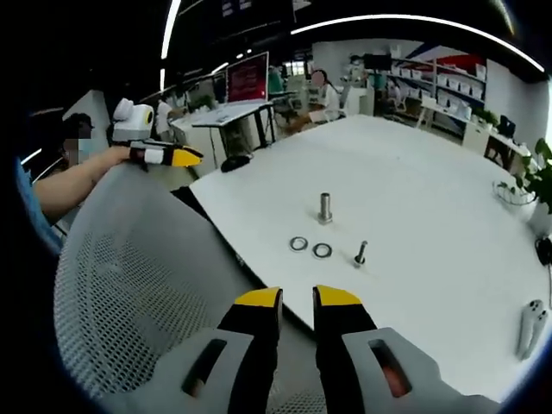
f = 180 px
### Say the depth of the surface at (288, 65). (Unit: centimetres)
Estimated at 365.3 centimetres.

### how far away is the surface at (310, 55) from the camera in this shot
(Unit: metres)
Looks like 3.461 metres.

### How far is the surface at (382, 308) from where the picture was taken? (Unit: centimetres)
Approximately 22.2 centimetres.

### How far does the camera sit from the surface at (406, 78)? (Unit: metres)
Its depth is about 2.831 metres.

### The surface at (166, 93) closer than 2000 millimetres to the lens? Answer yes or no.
no

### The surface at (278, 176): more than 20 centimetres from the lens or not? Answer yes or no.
yes

